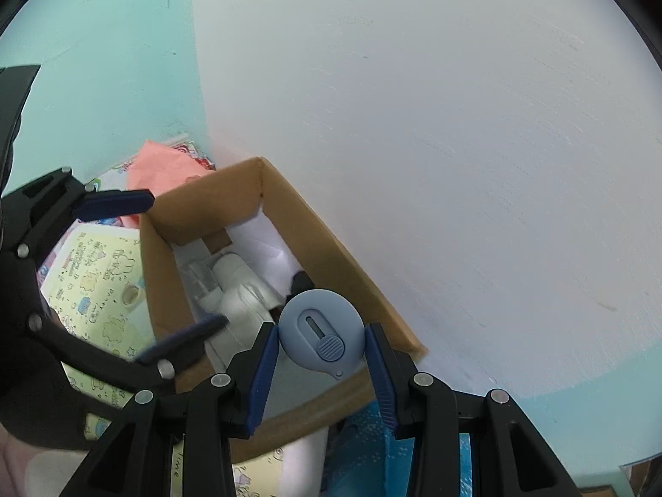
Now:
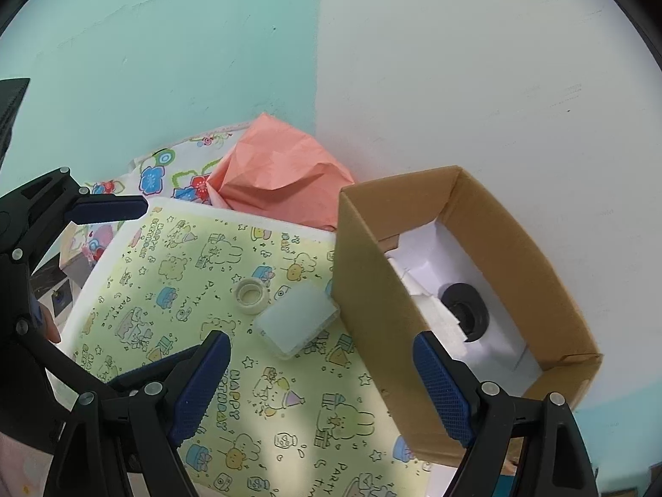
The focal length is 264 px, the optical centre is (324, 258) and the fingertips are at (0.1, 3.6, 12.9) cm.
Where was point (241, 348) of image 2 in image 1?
[127, 340]
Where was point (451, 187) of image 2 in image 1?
[258, 177]
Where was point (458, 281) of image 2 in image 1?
[300, 269]
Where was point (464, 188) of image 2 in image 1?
[266, 176]
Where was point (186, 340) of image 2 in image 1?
[95, 337]
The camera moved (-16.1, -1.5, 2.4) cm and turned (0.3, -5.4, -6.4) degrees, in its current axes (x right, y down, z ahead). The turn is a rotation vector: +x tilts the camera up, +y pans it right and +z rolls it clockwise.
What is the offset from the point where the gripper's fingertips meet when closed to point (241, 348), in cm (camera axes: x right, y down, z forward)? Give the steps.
In image 1: (127, 340)
Lens distortion: too large to triangulate
Estimated depth ~ 27.2 cm
Right of the camera ~ -9.2 cm
Down from the camera ~ 9.9 cm
Offset = (right, down, depth) - fingertips = (-9.2, 9.9, 27.2) - (0.1, 3.6, 12.9) = (-9.3, 6.3, 14.3) cm
Is that point where the fingertips would close? no
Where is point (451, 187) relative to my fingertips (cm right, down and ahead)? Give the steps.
In image 1: (258, 177)
Lens distortion: too large to triangulate
Estimated depth ~ 23.5 cm
Right of the camera ~ 12.8 cm
Down from the camera ~ -7.2 cm
Offset = (right, down, depth) - fingertips = (12.8, -7.2, 23.5) - (0.1, 3.6, 12.9) = (12.7, -10.8, 10.6) cm
Is that point where the fingertips would close? no
